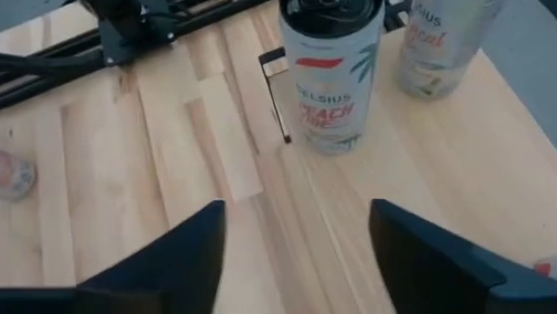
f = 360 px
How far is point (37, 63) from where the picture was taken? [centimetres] 54.8
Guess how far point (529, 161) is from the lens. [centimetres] 29.3
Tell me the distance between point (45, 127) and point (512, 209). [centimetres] 63.3
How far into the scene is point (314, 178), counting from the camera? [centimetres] 31.5
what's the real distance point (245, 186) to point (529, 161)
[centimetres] 31.0
